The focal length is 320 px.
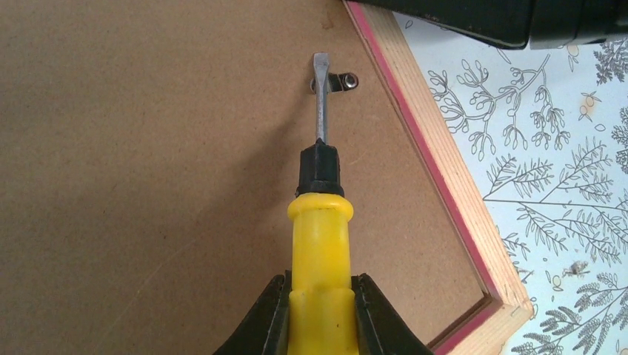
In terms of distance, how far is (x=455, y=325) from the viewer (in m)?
0.143

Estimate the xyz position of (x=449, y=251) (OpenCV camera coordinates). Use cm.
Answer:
(6.1, 3.4, 14.6)

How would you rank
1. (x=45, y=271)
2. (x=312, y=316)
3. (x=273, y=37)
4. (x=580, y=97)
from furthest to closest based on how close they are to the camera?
(x=580, y=97)
(x=273, y=37)
(x=45, y=271)
(x=312, y=316)

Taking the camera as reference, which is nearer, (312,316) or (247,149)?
(312,316)

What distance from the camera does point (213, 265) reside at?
11.6cm

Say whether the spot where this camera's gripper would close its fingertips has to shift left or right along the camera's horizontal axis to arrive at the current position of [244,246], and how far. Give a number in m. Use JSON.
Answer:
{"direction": "left", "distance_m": 0.028}

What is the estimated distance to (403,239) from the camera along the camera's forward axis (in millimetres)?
140

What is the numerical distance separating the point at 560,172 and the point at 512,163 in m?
0.036

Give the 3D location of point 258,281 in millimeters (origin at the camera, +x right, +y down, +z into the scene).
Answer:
(-21, 39, 120)

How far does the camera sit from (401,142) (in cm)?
14.4

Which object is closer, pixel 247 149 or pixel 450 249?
pixel 247 149

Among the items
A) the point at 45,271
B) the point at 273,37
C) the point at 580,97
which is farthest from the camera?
the point at 580,97

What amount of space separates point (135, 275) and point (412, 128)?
0.407 feet

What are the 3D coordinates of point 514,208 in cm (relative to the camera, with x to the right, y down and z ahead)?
(10.6, 1.7, 17.0)

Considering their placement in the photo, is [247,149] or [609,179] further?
[609,179]

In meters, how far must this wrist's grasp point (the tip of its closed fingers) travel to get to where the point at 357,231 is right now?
0.043

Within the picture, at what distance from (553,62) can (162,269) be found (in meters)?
0.234

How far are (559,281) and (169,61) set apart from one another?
220mm

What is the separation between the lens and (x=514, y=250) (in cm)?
16.7

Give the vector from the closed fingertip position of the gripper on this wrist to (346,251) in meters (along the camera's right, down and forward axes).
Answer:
(0.006, -0.015, -0.011)

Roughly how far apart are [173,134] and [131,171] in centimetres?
1.9

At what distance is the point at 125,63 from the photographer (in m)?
0.112

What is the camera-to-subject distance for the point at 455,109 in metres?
0.164

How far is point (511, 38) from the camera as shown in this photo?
9.2 centimetres

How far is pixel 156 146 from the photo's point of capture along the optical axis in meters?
0.113

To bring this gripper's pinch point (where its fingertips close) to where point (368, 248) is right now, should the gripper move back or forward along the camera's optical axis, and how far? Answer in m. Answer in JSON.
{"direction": "forward", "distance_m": 0.039}

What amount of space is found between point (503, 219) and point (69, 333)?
190mm
